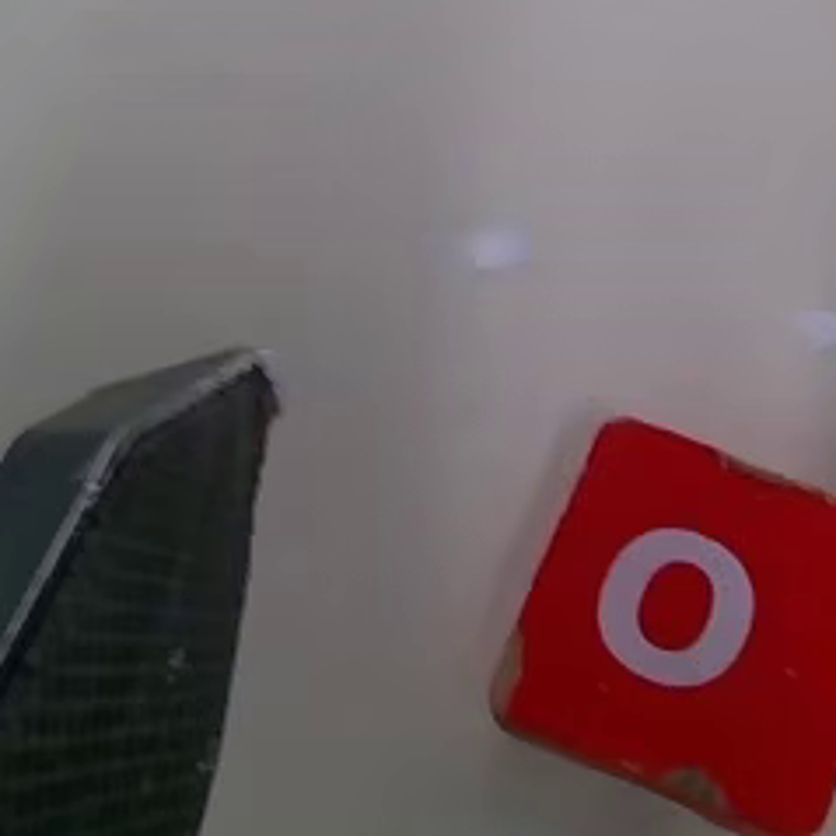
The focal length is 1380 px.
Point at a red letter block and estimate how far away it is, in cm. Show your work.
Position in the image: (708, 610)
Opposite edges: (647, 785), (764, 474)
Apparent size = √((764 − 647)² + (785 − 474)²) = 332 px
True size ≈ 2.9 cm
Distance = focal length × true size / apparent size = 1380 × 2.9 / 332 = 12.1 cm
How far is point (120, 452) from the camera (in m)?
0.08
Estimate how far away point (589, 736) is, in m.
0.11
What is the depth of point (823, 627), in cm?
11.8
